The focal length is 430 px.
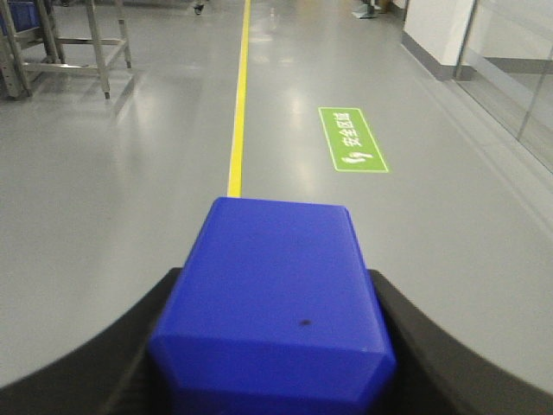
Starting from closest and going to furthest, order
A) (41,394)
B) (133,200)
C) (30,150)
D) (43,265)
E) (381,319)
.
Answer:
(41,394), (381,319), (43,265), (133,200), (30,150)

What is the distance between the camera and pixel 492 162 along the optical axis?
2.242 m

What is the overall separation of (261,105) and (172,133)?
0.642 meters

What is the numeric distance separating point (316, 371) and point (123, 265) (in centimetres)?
152.0

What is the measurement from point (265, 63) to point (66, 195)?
2029mm

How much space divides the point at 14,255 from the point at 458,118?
2459mm

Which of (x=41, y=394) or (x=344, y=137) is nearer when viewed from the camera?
(x=41, y=394)

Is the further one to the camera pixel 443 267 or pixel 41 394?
pixel 443 267

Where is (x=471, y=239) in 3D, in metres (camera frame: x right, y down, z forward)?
(0.779, 0.184, 1.719)

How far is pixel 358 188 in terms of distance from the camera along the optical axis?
1982 mm

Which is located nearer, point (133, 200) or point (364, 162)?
point (133, 200)

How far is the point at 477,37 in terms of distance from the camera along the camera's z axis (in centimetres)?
293.1

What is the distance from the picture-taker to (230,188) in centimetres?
191.8

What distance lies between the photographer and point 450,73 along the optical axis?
10.567ft

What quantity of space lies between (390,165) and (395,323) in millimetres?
2158

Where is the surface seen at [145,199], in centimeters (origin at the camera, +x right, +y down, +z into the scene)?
(-55.3, 2.7, 181.8)

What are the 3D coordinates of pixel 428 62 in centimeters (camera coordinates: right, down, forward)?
(120.8, -103.8, 342.4)

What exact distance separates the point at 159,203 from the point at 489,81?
7.341 ft

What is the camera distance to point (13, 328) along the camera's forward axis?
125.7 centimetres

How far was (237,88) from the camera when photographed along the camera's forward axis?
2.904 metres

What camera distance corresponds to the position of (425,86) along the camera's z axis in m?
3.107

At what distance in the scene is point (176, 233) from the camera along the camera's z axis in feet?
5.410

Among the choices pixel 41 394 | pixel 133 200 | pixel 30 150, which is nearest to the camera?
pixel 41 394
